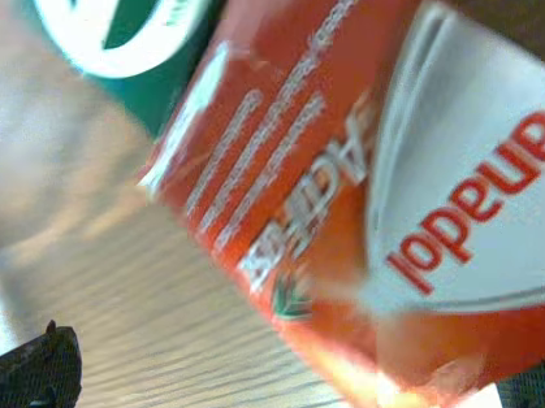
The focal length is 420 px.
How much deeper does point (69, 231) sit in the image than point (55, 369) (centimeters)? 7.7
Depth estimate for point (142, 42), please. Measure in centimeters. 9.5
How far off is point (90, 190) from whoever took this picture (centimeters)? 15.4
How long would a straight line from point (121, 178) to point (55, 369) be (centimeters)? 7.2
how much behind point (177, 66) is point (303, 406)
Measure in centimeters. 3.3
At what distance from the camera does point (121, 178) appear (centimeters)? 14.5
